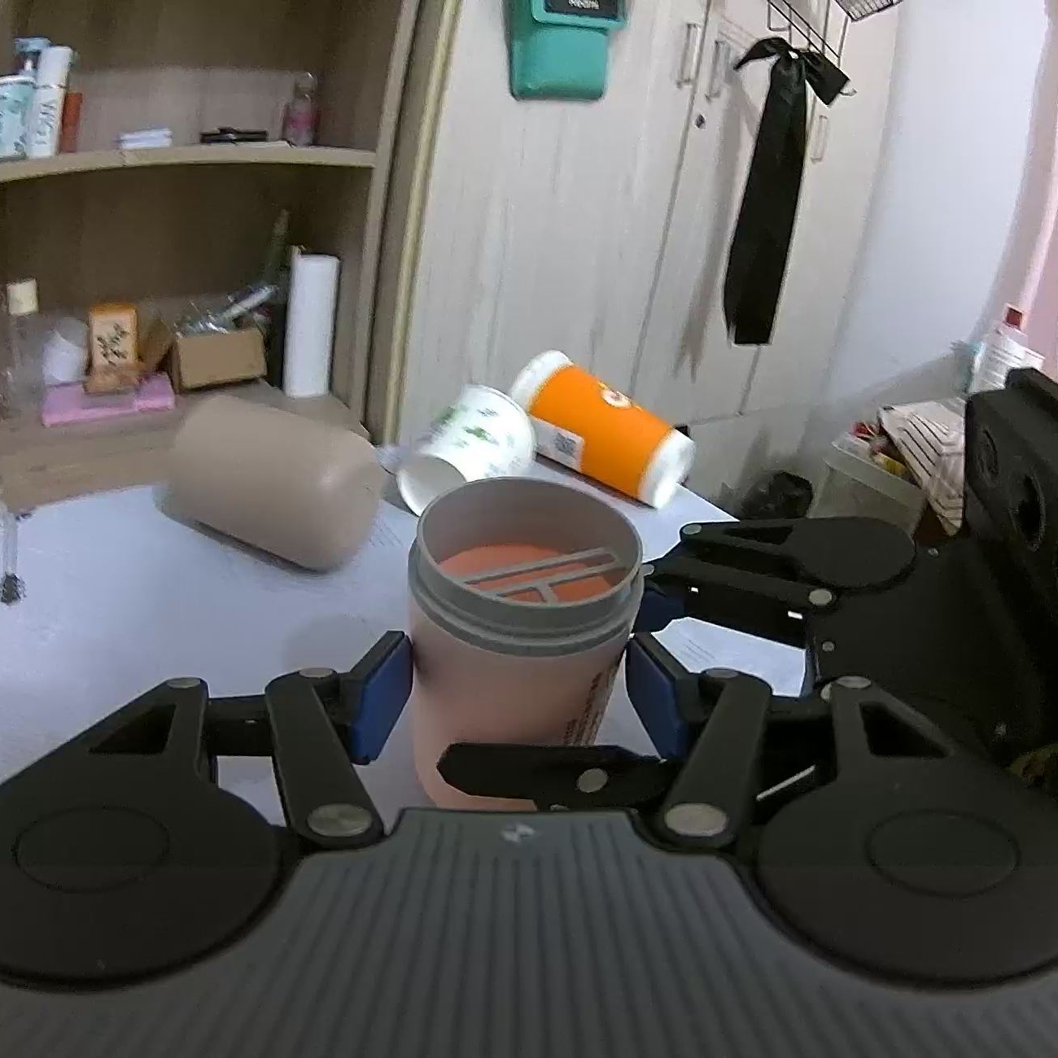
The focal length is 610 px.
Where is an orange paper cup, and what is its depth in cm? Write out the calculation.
Pixel: (589, 427)
Endpoints: (574, 469), (623, 395)
Size in pixels = √((623 - 574)² + (469 - 395)²) = 89 px
Actual size ≈ 6.8 cm
Depth = focal length · actual size / size in pixels = 610 · 6.8 / 89 = 46.6 cm
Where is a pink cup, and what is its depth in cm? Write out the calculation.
Pixel: (522, 574)
Endpoints: (413, 644), (625, 644)
Size in pixels = 625 - 413 = 212 px
Actual size ≈ 5.2 cm
Depth = focal length · actual size / size in pixels = 610 · 5.2 / 212 = 15.0 cm
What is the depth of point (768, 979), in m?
0.034
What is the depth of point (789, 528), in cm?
19.5
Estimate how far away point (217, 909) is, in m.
0.040
